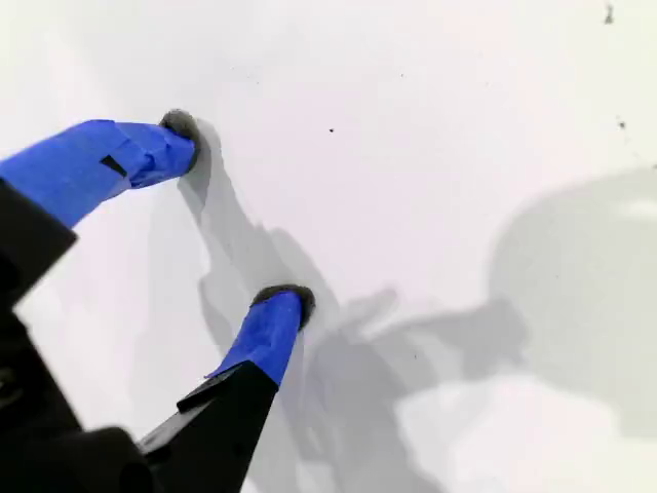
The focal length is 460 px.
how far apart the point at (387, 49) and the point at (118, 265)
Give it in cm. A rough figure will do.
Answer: 12cm
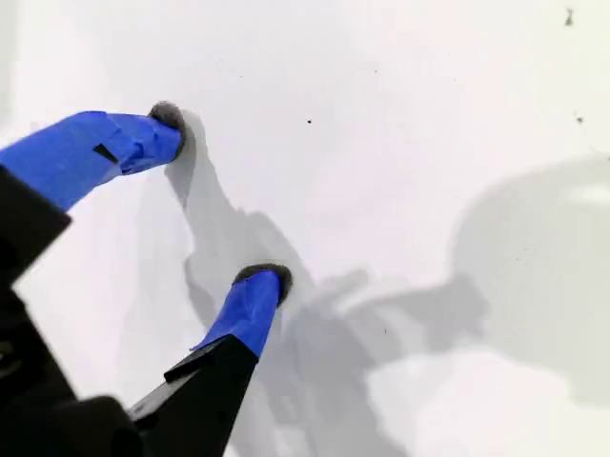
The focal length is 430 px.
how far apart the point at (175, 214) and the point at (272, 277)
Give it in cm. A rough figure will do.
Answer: 4cm
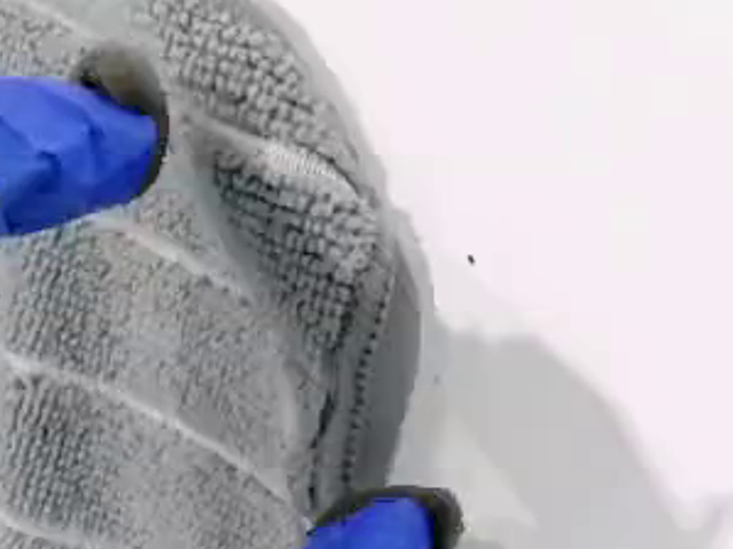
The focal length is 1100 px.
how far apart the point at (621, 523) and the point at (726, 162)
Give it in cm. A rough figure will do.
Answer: 5cm
